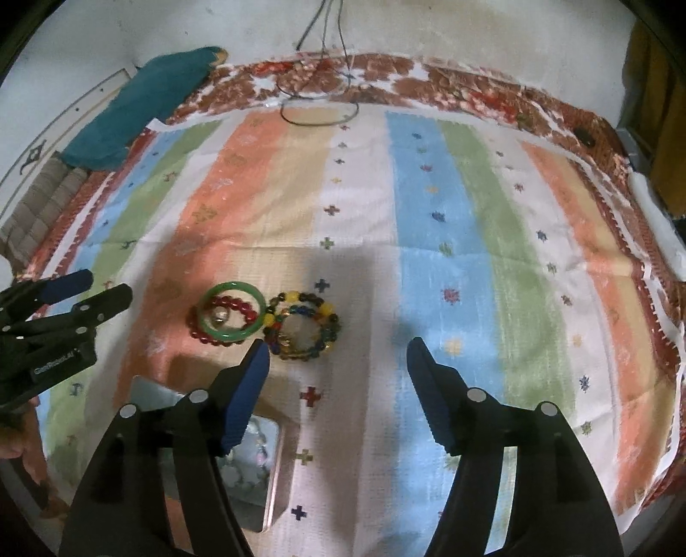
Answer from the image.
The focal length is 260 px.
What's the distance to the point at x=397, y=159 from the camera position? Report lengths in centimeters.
Looks like 39.4 cm.

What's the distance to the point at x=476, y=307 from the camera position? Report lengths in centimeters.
Looks like 25.9 cm.

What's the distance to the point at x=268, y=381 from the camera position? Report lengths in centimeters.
Looks like 22.8 cm.

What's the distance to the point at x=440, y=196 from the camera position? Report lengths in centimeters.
Looks like 34.7 cm.

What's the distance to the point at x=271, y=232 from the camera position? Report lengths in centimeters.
Looks like 31.8 cm.

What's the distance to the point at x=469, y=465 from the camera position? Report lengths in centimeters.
Looks like 4.5 cm.

